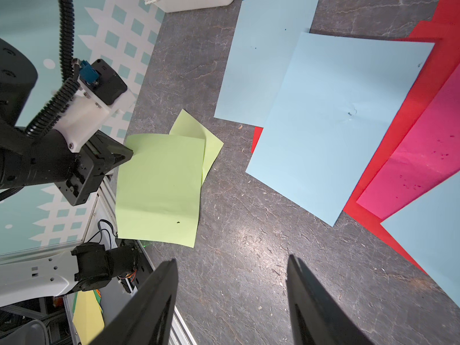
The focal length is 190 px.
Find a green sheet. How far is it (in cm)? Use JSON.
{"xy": [187, 127], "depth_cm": 43.4}
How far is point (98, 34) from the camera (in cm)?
49.5
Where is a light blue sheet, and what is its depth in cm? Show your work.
Position in the image: (348, 82)
Opposite edges: (284, 80), (383, 135)
Size in the image = √((383 - 284)² + (135 - 80)²) = 113 px
True size ≈ 15.3 cm
Distance from the camera = focal length × true size / size in the image = 190 × 15.3 / 113 = 25.7 cm
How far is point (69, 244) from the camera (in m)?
0.712
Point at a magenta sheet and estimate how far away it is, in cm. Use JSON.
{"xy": [436, 145], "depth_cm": 19.9}
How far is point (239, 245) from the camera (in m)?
0.332
